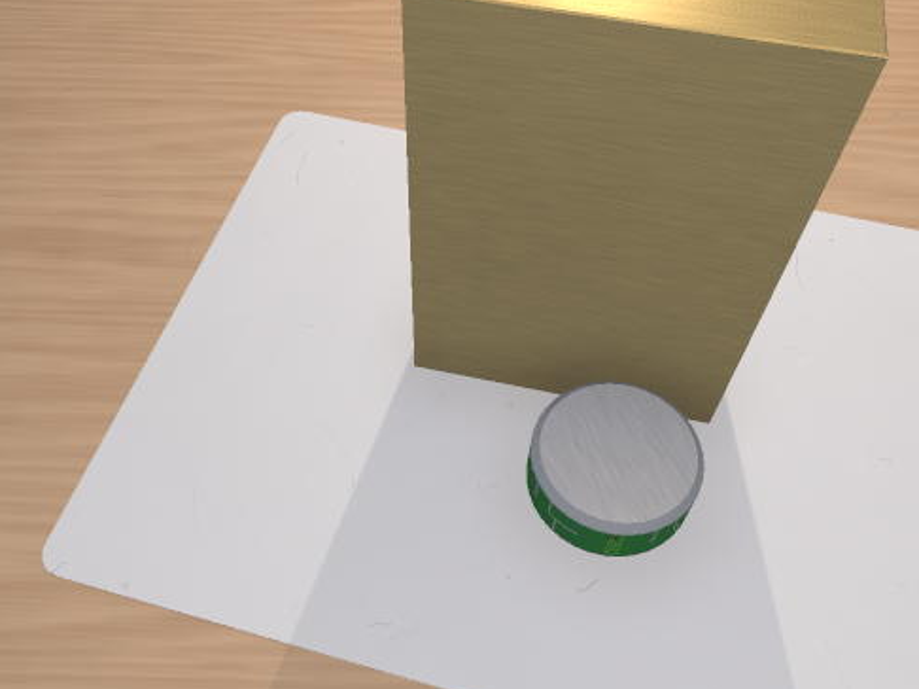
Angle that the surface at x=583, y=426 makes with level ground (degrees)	0
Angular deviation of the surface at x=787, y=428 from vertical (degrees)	90
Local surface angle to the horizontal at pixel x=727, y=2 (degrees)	0
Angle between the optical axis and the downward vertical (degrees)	35
